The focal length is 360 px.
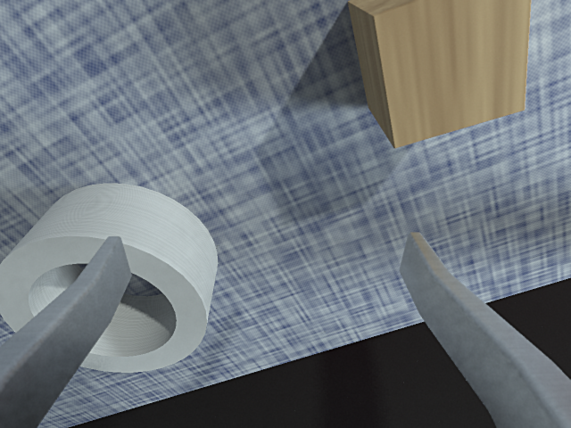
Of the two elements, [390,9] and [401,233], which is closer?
[390,9]

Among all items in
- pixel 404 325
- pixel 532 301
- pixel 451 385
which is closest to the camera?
pixel 404 325

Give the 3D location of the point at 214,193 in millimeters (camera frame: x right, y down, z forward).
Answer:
(-41, -12, 211)

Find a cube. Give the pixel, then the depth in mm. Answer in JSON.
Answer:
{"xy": [441, 62], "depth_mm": 126}

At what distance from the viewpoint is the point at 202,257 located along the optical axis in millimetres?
208

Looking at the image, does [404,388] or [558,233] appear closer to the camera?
[558,233]

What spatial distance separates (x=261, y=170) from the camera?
20.3 centimetres

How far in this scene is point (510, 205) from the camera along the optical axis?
0.726ft

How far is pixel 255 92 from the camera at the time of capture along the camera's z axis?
17.8 centimetres

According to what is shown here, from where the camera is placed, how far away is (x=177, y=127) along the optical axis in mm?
188

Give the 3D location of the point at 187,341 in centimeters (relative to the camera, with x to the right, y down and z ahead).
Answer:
(-5.7, 7.5, 21.2)

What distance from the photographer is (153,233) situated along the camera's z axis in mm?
184

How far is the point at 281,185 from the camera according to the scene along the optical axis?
0.209 m

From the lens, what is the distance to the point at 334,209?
220 mm

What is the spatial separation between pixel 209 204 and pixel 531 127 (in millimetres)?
181

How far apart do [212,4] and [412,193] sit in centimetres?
14.4

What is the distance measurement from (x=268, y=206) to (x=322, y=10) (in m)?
0.106

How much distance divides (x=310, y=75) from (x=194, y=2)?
0.194ft
